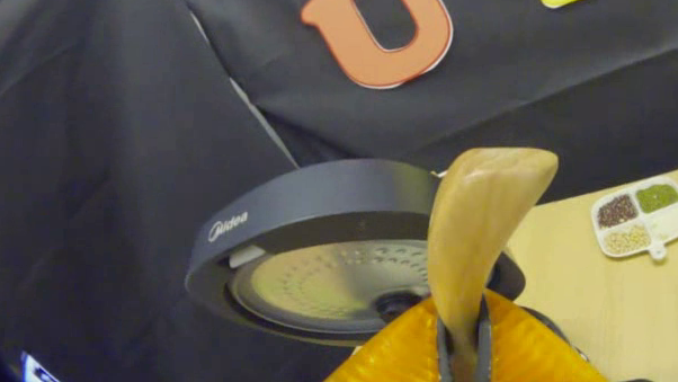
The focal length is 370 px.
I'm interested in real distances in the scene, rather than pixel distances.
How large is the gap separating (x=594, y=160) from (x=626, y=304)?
387mm

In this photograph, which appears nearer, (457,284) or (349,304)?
(457,284)

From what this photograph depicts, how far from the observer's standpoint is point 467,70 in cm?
63.8

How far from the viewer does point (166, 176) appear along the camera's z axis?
0.854 metres

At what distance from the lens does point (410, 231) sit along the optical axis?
166 millimetres

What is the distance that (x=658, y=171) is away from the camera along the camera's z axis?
0.524 meters

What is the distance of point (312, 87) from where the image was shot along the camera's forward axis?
79.7cm

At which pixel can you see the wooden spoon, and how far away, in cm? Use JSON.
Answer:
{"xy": [482, 227], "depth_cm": 9.3}

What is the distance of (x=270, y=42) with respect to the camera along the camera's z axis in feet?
2.438

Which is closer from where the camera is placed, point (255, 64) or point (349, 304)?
point (349, 304)

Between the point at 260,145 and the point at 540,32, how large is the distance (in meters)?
0.639

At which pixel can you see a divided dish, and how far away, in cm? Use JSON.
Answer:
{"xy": [643, 215], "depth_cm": 42.1}

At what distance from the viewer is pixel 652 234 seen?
1.251 feet

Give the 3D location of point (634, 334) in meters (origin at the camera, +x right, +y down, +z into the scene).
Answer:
(0.342, 0.224, 0.305)

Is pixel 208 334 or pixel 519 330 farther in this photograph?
pixel 208 334

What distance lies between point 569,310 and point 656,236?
18.6 cm

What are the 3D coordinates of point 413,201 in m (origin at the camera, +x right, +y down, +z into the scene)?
(0.034, 0.005, 0.161)

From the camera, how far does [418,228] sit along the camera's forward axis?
6.45 inches

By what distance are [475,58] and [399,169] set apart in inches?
22.42
